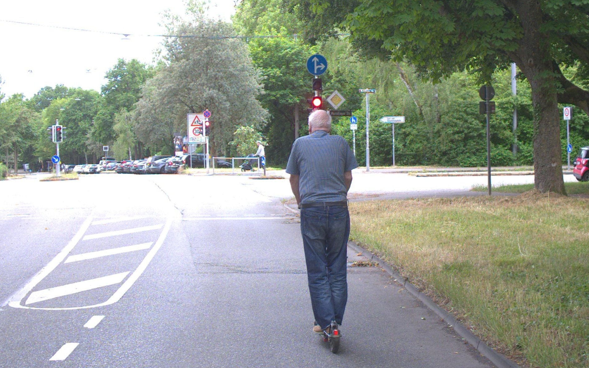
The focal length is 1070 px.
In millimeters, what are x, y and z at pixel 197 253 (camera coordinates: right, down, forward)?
(-1552, 1106, 17228)

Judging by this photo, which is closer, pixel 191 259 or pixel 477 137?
pixel 191 259

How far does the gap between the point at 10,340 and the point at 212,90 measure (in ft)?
198

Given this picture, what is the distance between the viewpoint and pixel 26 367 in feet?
25.7

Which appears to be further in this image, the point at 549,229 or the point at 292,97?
the point at 292,97

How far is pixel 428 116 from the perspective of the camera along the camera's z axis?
208 ft

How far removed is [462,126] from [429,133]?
86.6 inches

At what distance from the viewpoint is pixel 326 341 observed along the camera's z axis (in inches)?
331

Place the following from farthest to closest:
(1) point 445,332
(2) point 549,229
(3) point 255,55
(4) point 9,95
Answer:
(4) point 9,95 → (3) point 255,55 → (2) point 549,229 → (1) point 445,332

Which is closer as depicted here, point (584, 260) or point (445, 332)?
point (445, 332)

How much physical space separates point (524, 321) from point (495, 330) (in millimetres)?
265

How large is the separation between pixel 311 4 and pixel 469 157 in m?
33.2

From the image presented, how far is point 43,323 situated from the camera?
9806 mm

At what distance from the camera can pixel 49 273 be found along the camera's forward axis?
14.0 metres

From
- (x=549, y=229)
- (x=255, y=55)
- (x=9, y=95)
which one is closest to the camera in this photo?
(x=549, y=229)

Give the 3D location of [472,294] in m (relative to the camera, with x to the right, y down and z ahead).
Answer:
(1.61, 0.99, 9.72)

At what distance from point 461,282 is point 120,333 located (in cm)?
340

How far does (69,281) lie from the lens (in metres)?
13.2

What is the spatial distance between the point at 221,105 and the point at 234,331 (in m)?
60.6

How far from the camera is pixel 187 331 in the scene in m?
9.46

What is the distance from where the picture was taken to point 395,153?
62.8 m

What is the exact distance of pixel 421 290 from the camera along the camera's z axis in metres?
11.9

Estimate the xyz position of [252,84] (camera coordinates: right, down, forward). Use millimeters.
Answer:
(-2763, -6471, 69947)
